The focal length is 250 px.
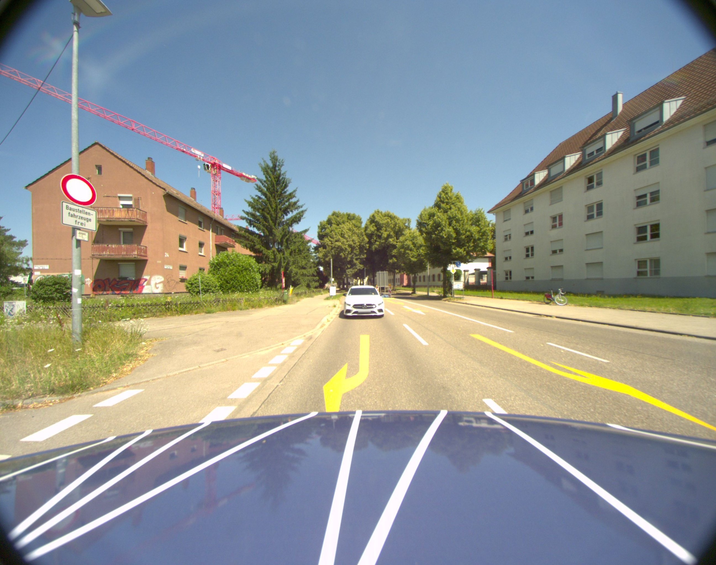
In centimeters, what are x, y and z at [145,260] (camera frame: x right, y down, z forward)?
(-1702, -197, 2004)

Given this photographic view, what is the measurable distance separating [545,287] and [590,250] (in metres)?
5.92

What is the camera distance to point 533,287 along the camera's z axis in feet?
96.8

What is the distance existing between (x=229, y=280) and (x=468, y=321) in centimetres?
2172

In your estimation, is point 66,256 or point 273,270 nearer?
point 66,256

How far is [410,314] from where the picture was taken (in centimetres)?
1303

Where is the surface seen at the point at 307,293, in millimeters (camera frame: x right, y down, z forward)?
(-5965, 960, 29146)

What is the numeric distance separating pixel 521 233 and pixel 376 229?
25.7m

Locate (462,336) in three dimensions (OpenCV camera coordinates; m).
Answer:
(3.05, 1.54, 7.49)

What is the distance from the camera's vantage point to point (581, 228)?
77.8ft

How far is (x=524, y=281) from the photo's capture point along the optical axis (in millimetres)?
30976

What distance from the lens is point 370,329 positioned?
348 inches

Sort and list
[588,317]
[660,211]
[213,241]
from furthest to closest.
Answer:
[213,241], [660,211], [588,317]

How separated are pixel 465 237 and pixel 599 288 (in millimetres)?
12857

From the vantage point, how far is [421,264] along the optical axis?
32.8 m

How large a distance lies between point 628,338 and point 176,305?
59.3ft

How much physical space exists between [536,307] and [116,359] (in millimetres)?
19215

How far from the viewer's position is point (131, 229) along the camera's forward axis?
19.9 meters

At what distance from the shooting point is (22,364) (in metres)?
3.98

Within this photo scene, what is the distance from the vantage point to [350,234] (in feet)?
144

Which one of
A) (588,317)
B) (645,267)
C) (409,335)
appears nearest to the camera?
(409,335)

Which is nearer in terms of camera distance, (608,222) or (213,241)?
(608,222)

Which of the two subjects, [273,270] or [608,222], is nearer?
[608,222]
